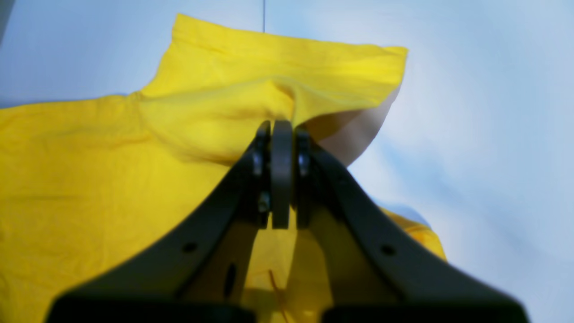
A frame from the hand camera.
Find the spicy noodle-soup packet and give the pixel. The camera can't see the spicy noodle-soup packet from here.
